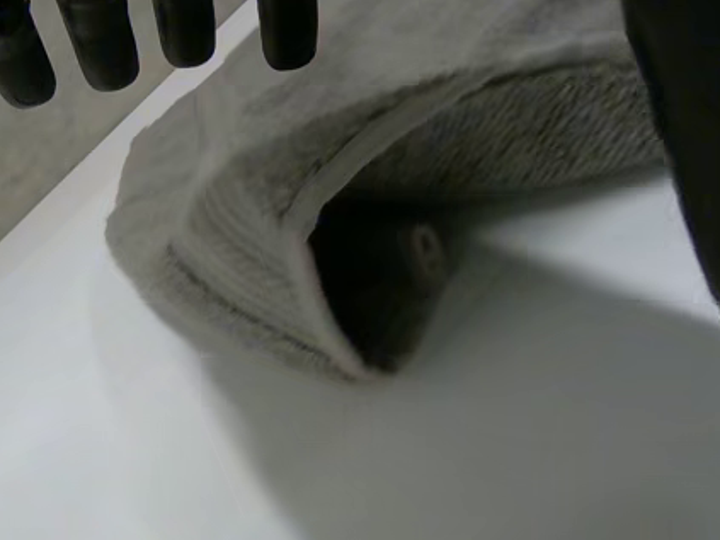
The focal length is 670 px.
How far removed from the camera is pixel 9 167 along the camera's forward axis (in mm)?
589

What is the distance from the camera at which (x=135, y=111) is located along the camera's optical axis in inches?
24.34

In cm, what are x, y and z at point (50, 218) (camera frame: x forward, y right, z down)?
(53.1, -25.4, -4.2)

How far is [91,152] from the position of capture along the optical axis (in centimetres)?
61.7

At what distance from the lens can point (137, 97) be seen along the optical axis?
62.8 cm

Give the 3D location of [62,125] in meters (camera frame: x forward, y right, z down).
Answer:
(0.603, -0.277, -0.135)

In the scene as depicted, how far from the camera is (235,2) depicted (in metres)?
0.653

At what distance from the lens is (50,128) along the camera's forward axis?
598 mm

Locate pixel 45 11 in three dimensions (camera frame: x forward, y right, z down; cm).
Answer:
(57.1, -27.8, -22.9)

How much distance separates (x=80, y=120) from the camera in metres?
0.610

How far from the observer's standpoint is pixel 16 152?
0.589 metres

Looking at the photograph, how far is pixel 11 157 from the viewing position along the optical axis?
0.588 meters
